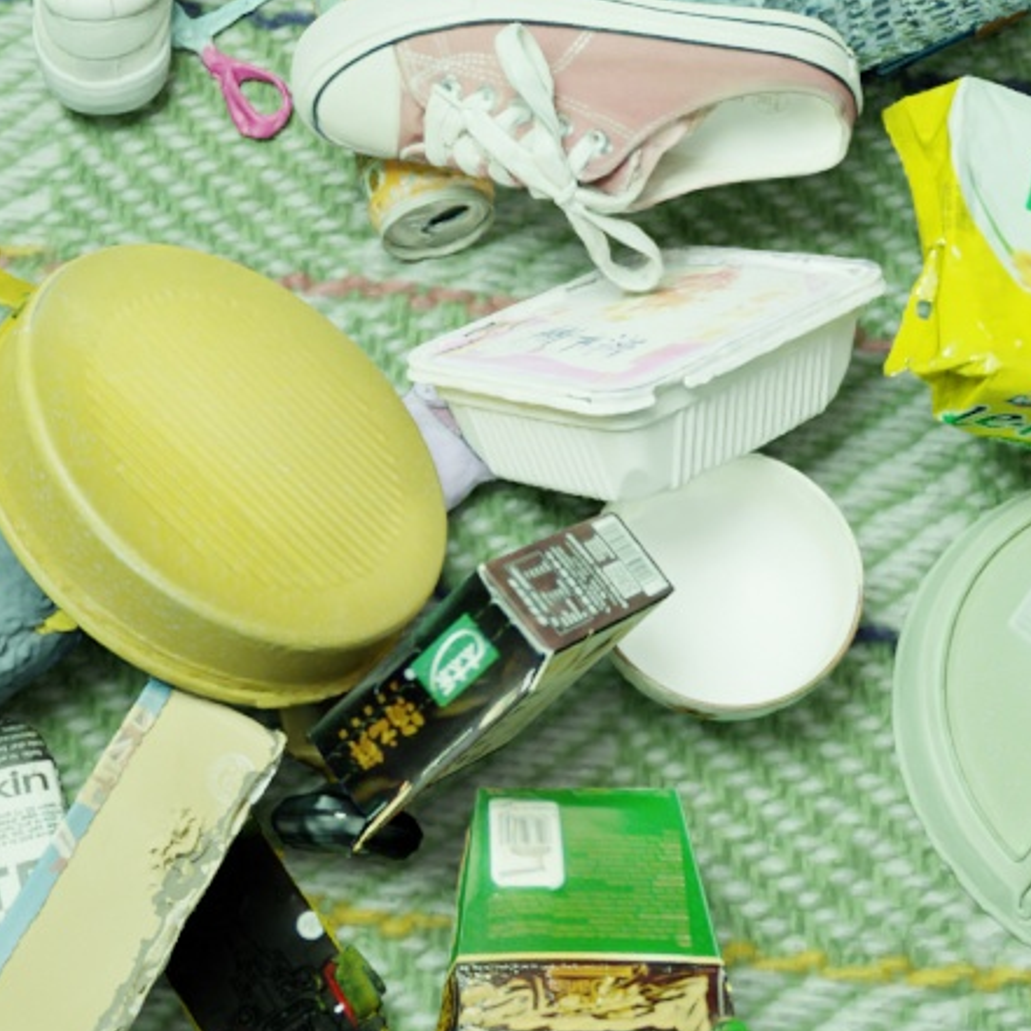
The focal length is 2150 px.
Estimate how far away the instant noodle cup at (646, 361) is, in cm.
89.4
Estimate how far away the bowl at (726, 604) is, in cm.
89.5
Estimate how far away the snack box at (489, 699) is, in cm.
81.5
